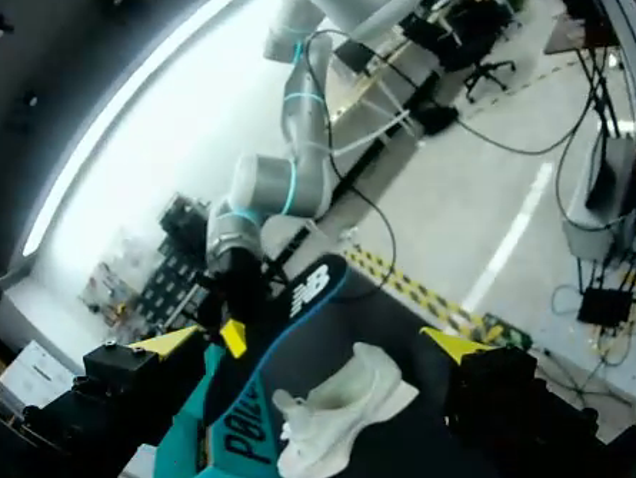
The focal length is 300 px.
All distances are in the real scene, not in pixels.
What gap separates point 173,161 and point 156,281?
1238 millimetres

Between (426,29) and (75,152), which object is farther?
(426,29)

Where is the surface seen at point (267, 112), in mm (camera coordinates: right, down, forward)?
(-524, -1320, 2937)

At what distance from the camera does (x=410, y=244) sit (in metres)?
1.974

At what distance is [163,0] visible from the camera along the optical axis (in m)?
2.066

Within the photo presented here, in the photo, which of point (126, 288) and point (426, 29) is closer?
point (426, 29)

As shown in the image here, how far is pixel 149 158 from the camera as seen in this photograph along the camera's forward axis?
8.956 feet

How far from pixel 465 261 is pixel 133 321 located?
11.039 ft

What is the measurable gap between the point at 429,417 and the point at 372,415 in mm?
90

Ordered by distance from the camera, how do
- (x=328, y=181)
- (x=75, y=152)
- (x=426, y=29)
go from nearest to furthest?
(x=328, y=181) < (x=75, y=152) < (x=426, y=29)

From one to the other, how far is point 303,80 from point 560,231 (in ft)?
4.227

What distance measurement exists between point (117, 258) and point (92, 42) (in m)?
2.397

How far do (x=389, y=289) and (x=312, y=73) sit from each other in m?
1.497

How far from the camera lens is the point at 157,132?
2.695 meters

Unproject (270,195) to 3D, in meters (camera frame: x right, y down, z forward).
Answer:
(-0.079, -0.073, 0.498)

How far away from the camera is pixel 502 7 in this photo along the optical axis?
2484 mm

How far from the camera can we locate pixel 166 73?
2.572m

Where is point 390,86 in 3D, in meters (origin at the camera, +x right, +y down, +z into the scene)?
(0.908, -1.853, 3.294)

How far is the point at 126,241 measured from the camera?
283.0 centimetres

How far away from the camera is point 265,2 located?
8.627 feet

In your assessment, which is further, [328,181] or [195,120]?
[195,120]

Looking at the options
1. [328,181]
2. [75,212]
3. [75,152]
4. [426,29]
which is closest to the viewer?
[328,181]

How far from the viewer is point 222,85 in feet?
9.038
